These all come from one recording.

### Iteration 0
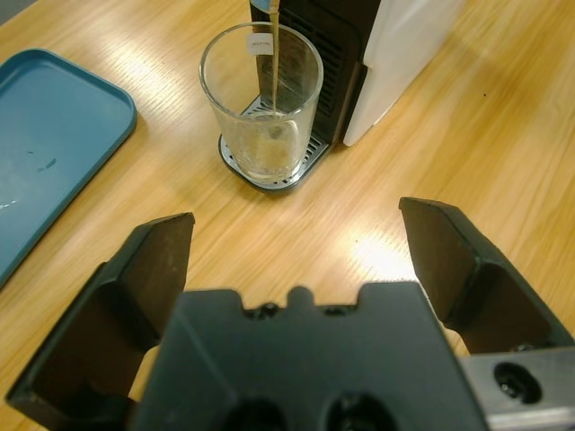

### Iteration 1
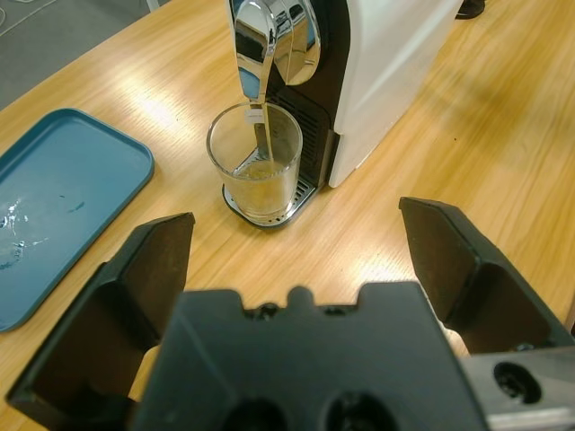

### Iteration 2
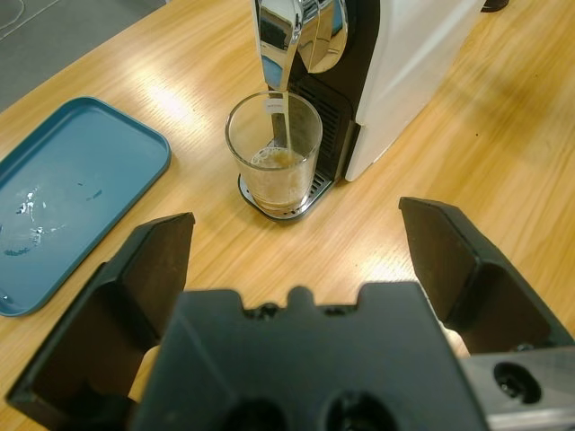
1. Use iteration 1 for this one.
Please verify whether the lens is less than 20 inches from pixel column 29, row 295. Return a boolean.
True
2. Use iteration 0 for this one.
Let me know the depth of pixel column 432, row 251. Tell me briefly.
Roughly 3.7 inches from the viewpoint.
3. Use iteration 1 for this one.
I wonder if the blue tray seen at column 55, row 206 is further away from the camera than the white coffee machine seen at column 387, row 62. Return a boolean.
True
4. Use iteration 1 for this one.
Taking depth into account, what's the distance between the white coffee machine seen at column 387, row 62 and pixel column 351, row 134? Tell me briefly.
It's about 2.2 inches.
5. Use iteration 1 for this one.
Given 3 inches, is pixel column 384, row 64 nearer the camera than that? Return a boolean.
False
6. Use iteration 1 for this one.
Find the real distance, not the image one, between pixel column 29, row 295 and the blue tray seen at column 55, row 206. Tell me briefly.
About 3.8 inches, straight-line.
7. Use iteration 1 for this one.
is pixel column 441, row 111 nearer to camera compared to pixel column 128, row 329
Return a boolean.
False
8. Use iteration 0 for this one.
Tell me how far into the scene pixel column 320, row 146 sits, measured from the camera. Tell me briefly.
It's 9.4 inches away.
